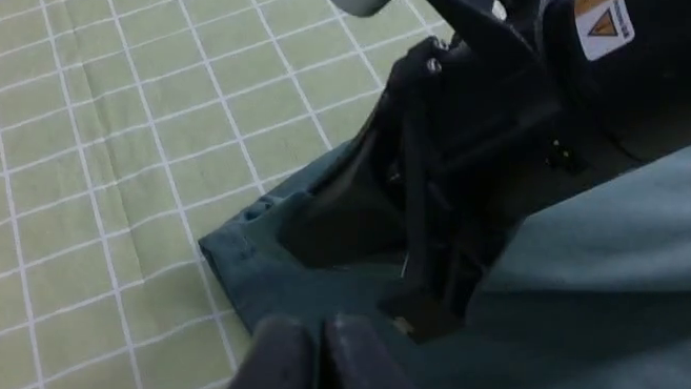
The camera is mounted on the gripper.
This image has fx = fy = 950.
(1) Which of pixel column 104, row 70 and pixel column 572, row 170 is at the front, depth-wise?
Solution: pixel column 572, row 170
(2) How far apart, point to point, are pixel column 44, row 45 and pixel column 628, row 243? I need it in millimetres.
Solution: 419
(3) Which is closer to the camera if you compare pixel column 628, row 243 and pixel column 44, row 45?
Solution: pixel column 628, row 243
